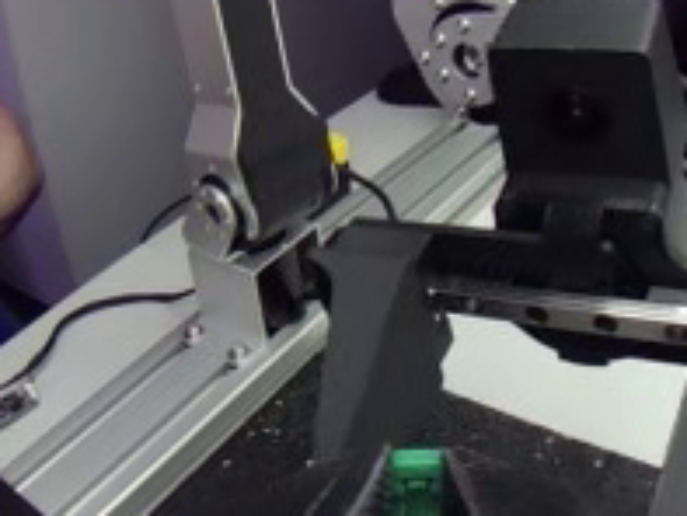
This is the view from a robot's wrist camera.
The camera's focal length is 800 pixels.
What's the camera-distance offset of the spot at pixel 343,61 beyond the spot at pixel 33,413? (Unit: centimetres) about 155.2 centimetres
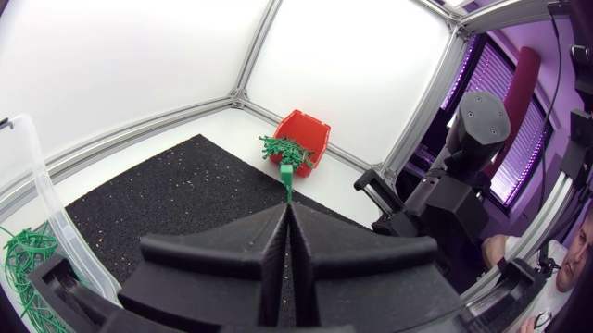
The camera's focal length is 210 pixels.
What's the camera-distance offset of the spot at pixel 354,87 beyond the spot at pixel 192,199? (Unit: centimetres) about 39.6 centimetres
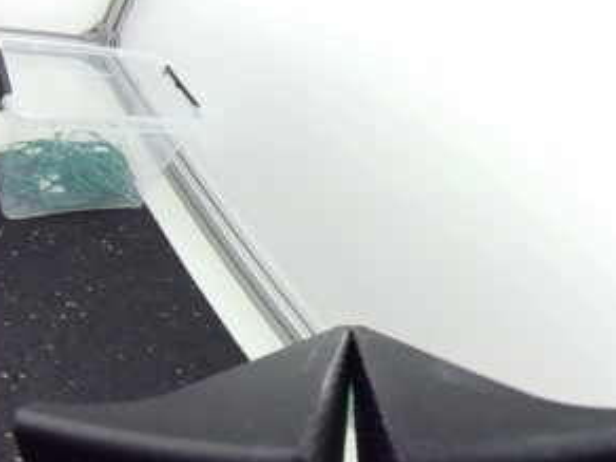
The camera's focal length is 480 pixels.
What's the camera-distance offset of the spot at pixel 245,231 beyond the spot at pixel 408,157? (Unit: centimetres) about 18.4 centimetres
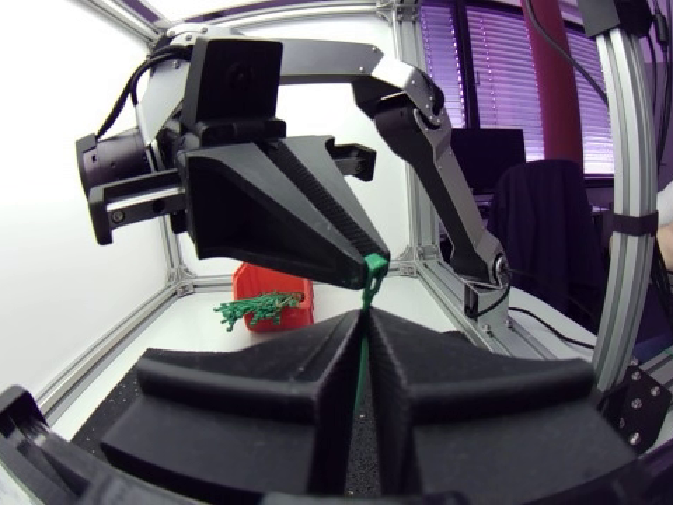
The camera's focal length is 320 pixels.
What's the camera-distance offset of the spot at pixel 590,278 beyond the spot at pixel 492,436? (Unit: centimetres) about 99.6 centimetres
